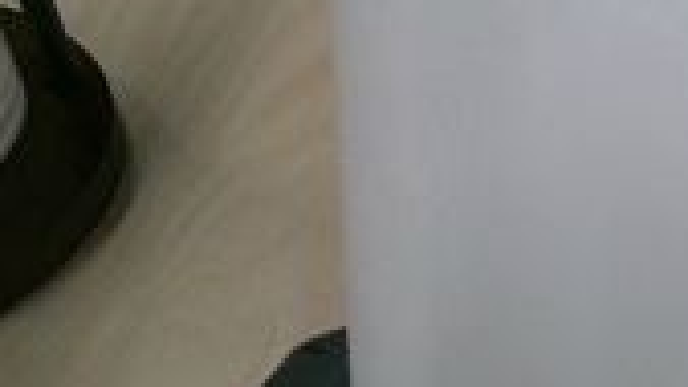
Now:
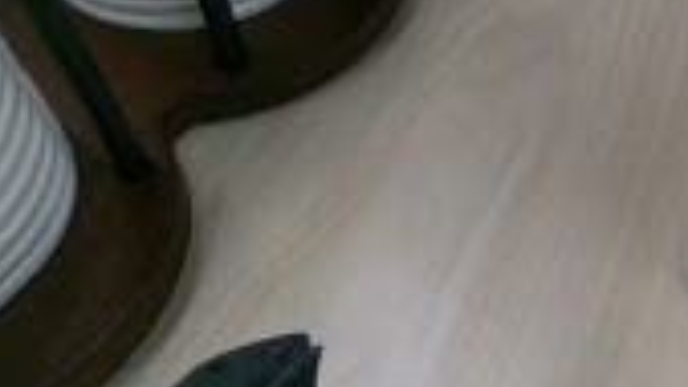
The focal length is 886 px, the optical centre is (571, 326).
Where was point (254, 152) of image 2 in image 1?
out of view
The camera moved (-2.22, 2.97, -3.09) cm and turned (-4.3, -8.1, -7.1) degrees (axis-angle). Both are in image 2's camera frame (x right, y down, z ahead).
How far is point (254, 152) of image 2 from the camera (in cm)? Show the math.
In image 1: out of view, so can't triangulate
Depth by eye ≈ 21.2 cm
